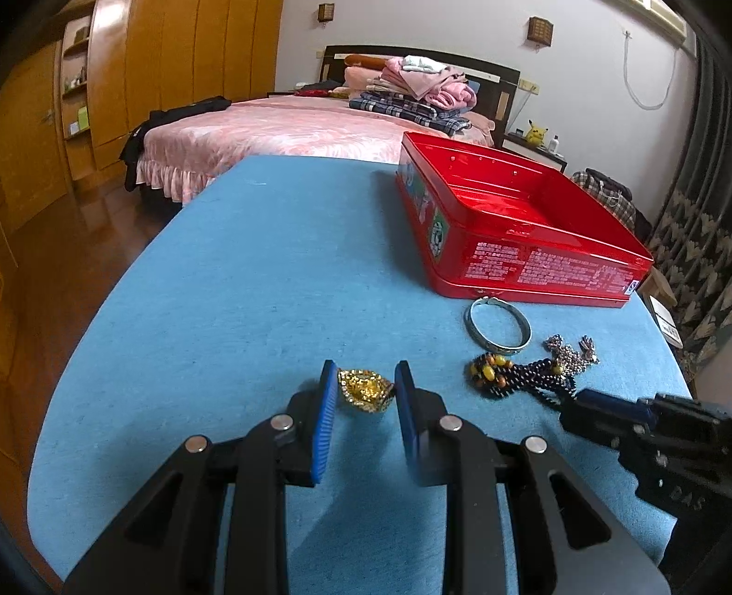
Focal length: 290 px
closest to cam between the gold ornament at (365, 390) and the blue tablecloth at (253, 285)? the gold ornament
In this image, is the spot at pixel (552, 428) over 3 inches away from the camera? yes
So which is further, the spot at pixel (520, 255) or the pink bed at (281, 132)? the pink bed at (281, 132)
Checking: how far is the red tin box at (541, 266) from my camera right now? about 6.9 inches
